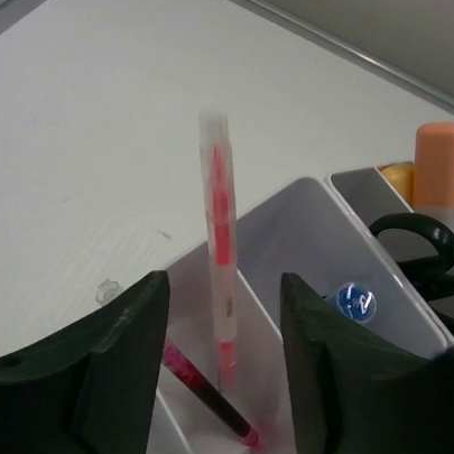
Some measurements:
Q: Taking the blue marker at [354, 300] as the fixed target, in which direction, right or left, must the orange marker at [439, 160] travel within the frame?
(A) left
(B) right
A: A
Q: Does the gripper lie to the left of the yellow marker at [399, 174]?
(A) No
(B) Yes
A: B
Q: With the blue marker at [354, 300] as the fixed target, is the yellow marker at [399, 174] moved down or up in the image?
(A) up
(B) down
A: B
